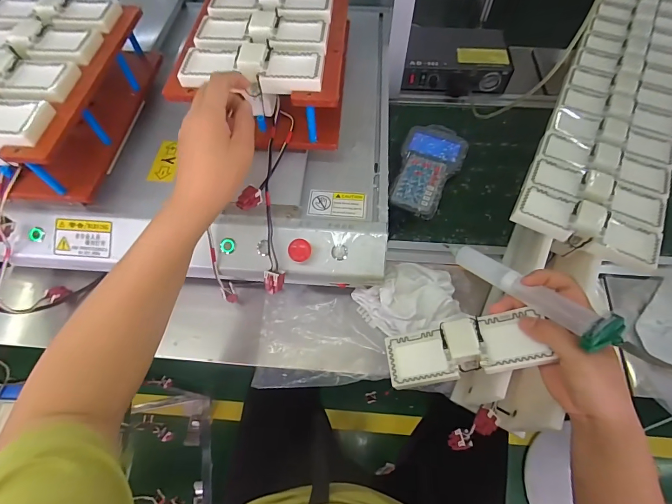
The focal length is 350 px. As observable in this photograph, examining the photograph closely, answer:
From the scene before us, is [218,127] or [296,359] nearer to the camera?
[218,127]

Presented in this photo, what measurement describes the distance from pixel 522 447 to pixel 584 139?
96.5 cm

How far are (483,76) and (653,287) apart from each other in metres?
0.457

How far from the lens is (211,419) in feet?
3.498

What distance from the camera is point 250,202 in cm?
42.1

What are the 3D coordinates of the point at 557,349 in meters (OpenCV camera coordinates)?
(0.202, 0.089, 0.319)

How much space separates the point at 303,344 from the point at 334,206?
212 millimetres

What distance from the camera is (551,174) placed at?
1.473ft

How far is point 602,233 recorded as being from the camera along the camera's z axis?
0.402 meters

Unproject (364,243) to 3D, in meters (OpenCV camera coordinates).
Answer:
(0.037, -0.010, 0.449)

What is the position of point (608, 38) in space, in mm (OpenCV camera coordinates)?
(422, -331, 542)

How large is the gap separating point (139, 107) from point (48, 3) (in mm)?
153

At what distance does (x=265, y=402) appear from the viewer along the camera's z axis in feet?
2.437

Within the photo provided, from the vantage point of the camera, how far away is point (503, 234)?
1.895 ft

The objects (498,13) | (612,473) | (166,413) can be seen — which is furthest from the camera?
(498,13)

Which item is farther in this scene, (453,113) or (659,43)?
(453,113)

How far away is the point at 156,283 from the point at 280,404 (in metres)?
0.493

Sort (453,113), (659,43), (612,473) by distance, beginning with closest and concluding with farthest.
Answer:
(612,473), (659,43), (453,113)

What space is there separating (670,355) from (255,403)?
2.297ft

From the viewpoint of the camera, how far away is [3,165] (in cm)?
42.0

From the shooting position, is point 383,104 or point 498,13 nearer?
point 383,104

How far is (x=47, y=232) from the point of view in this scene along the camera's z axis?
46.7cm

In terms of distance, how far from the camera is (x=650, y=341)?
1.573ft
